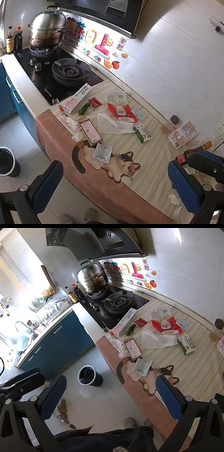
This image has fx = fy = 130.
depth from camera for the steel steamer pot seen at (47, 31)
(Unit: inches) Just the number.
23.9
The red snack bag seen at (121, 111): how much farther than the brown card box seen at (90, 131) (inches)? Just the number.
6.3
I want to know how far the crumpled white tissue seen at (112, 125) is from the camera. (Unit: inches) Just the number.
26.3
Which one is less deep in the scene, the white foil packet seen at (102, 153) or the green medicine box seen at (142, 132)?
white foil packet
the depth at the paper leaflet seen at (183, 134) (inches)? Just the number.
27.4
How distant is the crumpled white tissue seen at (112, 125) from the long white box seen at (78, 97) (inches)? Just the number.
9.7
